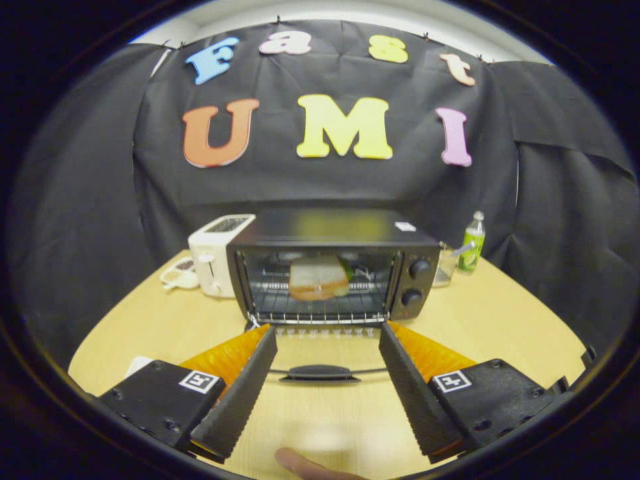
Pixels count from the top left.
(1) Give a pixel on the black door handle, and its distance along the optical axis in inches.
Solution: (319, 373), 9.4 in
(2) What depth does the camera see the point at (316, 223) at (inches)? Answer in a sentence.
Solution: It's 15.0 in away.
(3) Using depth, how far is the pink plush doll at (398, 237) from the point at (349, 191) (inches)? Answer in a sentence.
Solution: I don't see the pink plush doll anywhere in the frame.
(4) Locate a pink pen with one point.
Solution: No pink pen in view, so I can't say.
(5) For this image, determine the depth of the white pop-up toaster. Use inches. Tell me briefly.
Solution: About 15.4 in from the camera.
